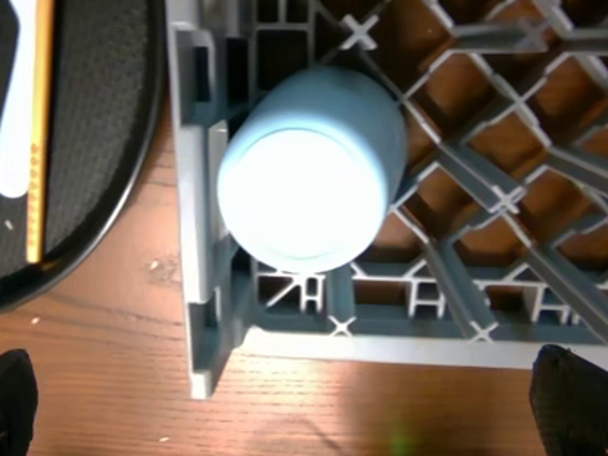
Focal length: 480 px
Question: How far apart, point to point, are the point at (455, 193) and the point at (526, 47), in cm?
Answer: 11.7

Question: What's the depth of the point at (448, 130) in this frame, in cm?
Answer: 24.8

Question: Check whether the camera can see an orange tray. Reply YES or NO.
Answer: NO.

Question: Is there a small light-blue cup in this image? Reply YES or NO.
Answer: YES.

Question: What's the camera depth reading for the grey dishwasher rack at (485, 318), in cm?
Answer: 18.4

